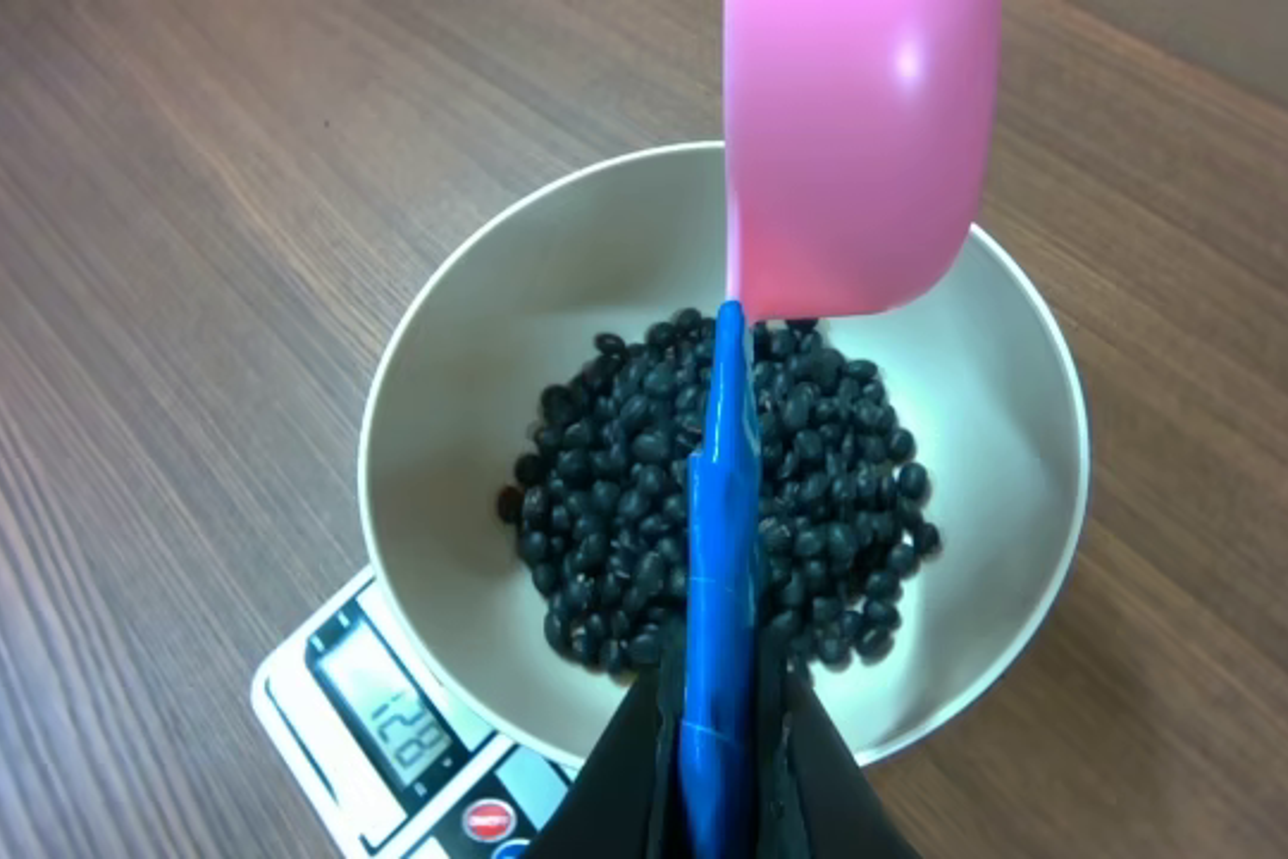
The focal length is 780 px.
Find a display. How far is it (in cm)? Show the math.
Location: (397, 724)
Endpoints: (353, 726), (411, 683)
Size in pixels = √((411 − 353)² + (726 − 683)²) = 72 px
True size ≈ 2.1 cm
Distance from the camera = focal length × true size / size in pixels = 780 × 2.1 / 72 = 22.8 cm
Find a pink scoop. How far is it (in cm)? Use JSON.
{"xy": [859, 75], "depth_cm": 10.2}
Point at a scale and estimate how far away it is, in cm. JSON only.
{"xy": [425, 788], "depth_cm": 22.4}
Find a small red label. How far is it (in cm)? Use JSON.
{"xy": [487, 814], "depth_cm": 21.8}
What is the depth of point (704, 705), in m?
0.074
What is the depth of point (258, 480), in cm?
29.5
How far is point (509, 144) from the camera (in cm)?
37.0
